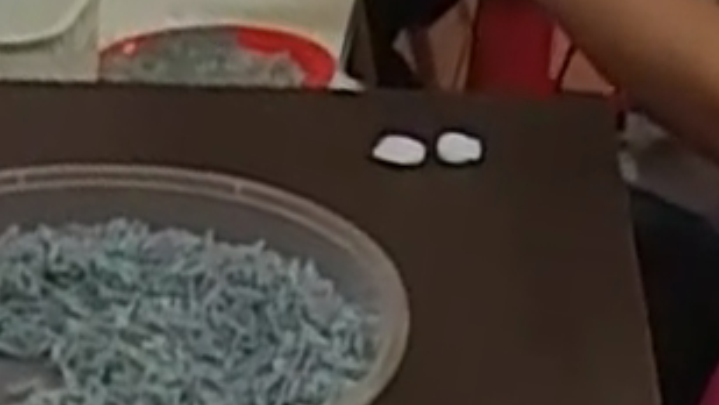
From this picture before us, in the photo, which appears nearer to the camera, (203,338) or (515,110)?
(203,338)

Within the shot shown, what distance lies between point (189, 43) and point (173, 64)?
0.152 feet

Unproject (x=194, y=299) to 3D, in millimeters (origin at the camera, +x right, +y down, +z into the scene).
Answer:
(-59, 35, 594)

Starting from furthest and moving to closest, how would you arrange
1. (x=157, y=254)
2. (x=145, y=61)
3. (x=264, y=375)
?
(x=145, y=61), (x=157, y=254), (x=264, y=375)

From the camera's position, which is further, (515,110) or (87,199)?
(515,110)

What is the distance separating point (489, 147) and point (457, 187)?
0.028 m

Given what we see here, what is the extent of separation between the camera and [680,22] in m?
1.018

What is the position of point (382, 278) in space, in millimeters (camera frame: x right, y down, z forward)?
(8, 26, 582)

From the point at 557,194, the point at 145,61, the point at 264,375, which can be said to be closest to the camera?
the point at 264,375

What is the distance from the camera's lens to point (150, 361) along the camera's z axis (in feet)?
1.834

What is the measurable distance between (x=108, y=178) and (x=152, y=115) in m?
0.179

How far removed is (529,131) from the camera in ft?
2.528

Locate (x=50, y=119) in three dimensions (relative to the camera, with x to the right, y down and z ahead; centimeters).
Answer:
(-15.8, -4.2, 84.0)

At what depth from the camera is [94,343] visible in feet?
1.912

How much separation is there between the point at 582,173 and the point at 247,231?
0.625 feet

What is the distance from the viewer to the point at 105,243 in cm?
63.1

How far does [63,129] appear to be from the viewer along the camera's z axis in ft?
2.743

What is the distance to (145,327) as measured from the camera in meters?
0.585

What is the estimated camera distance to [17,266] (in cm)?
62.5

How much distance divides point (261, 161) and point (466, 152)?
0.094m

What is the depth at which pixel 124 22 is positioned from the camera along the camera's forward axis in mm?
1284

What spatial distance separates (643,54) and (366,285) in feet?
1.673
